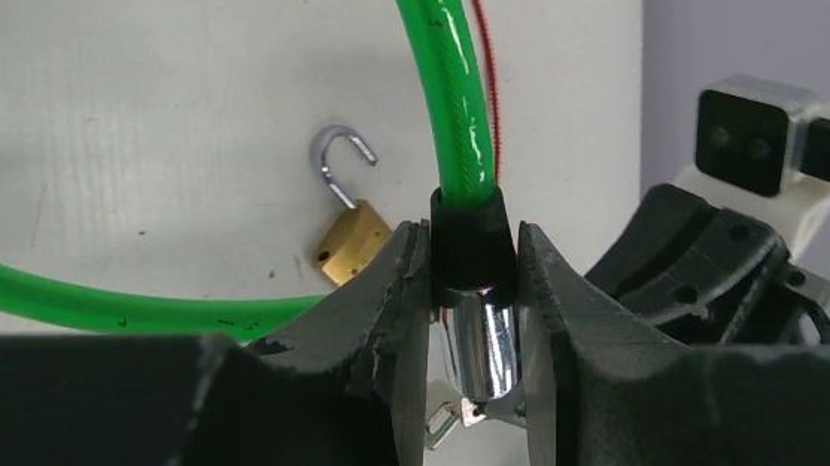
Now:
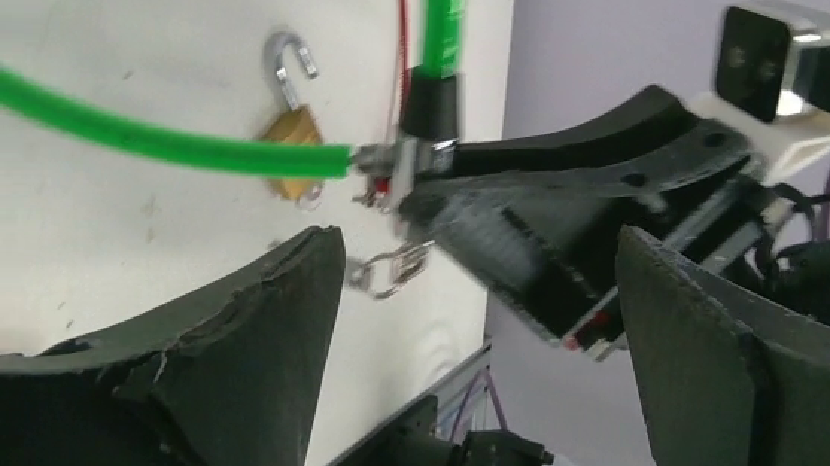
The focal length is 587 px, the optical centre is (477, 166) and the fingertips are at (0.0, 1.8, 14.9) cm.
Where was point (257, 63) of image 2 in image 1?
[299, 170]
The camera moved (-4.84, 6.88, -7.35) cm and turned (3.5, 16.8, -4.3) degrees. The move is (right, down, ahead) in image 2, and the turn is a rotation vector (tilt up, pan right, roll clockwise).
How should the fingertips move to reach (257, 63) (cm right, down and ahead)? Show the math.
Match in image 1: (299, 170)
Lens distortion: small
With the camera's turn undone = (299, 170) rotated by (-3.5, -16.8, 4.3) degrees = (84, 187)
Shift in x = 84 - 257 = -173 px
Pixels from centre = 84 - 477 = -393 px
Depth = (focal length · move right - pixels from centre · move ahead) / shift = (587 · (-4.84) - (-393) · (-7.35)) / (-173) = (-2841.08 - 2888.55) / (-173) = -5729.63 / (-173) = 33.1 cm
Right of the camera = (x - centre x) · depth / focal length = (257 - 477) · 33.1 / 587 = -12.4 cm
Down from the camera = (y - centre y) · depth / focal length = (63 - 166) · 33.1 / 587 = -5.8 cm
From the fingertips = (right, down, depth) - fingertips = (-12.4, -5.8, 33.1) - (0.0, 1.8, 14.9) = (-12.4, -7.6, 18.2) cm
Between the fingers? no
